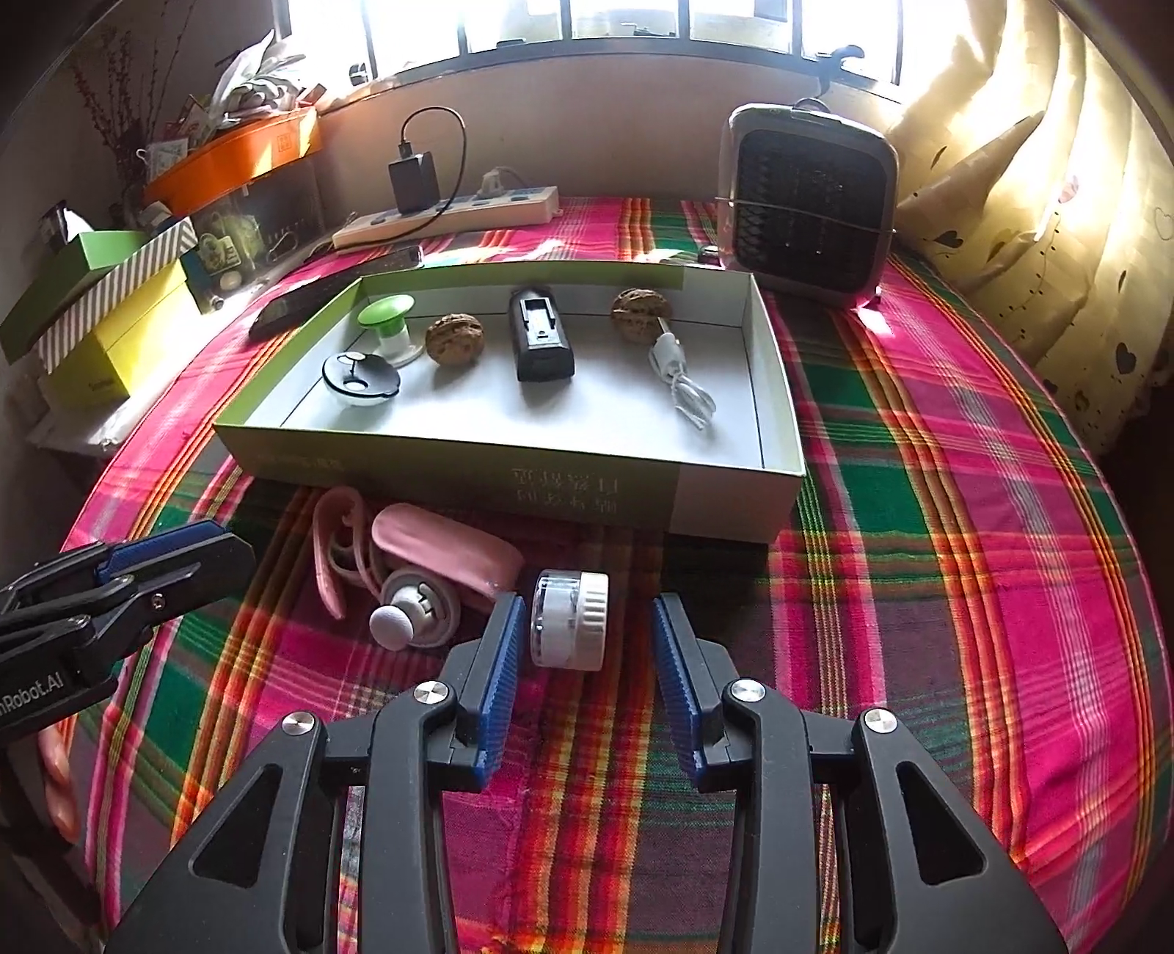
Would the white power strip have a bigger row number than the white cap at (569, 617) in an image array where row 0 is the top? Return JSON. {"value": "no"}
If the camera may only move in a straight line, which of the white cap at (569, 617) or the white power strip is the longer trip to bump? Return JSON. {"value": "the white power strip"}
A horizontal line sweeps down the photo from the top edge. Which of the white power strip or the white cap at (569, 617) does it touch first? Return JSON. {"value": "the white power strip"}
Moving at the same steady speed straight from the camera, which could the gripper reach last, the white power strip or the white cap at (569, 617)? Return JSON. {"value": "the white power strip"}
